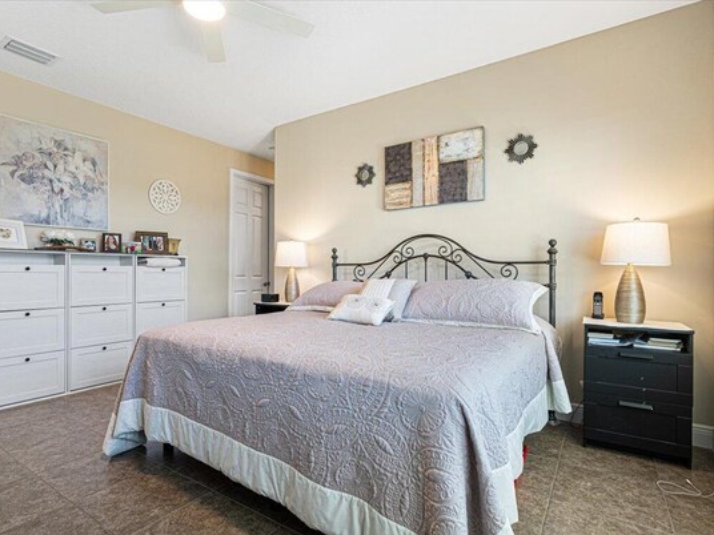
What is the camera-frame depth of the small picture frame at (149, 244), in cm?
398.6
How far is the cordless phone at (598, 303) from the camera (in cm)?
243.8
